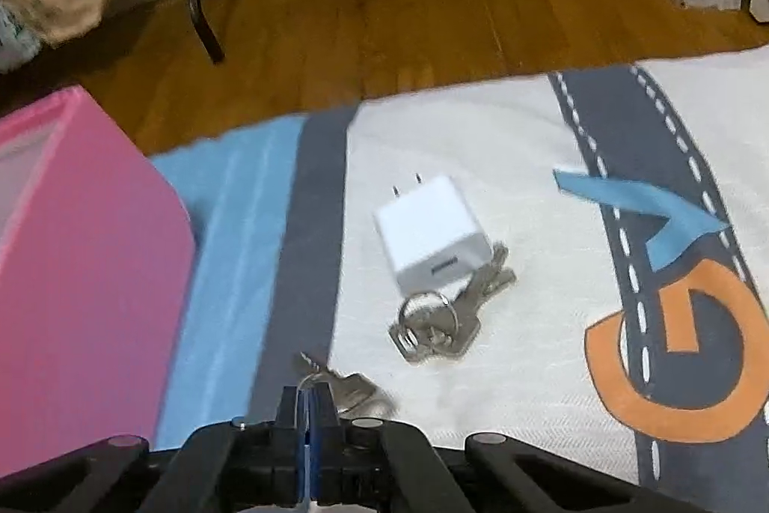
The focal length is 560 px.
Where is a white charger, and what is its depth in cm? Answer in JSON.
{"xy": [436, 243], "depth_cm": 22.0}
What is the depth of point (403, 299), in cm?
23.3
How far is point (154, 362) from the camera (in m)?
0.252
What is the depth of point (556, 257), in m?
0.212
